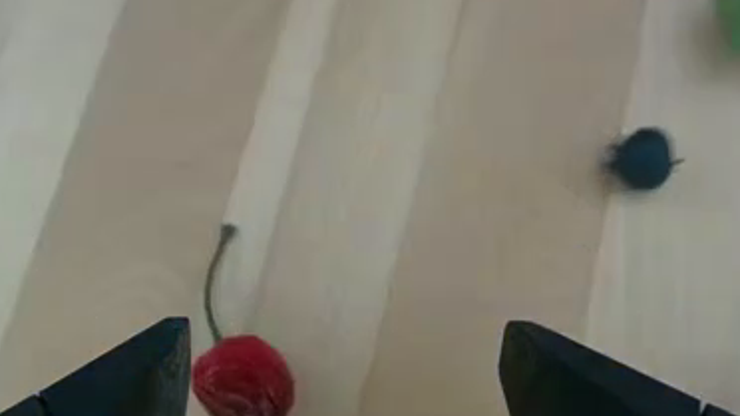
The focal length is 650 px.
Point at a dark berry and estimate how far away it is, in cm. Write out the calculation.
Pixel: (643, 156)
Edge pixels: (627, 136), (655, 188)
Apparent size = √((655 − 627)² + (188 − 136)²) = 59 px
Physical size ≈ 1.5 cm
Distance = focal length × physical size ÷ apparent size = 650 × 1.5 ÷ 59 = 16.5 cm
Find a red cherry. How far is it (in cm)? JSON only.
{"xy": [243, 383], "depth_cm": 14.3}
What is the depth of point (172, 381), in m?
0.09
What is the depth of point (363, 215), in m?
0.17
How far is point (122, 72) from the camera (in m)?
0.18
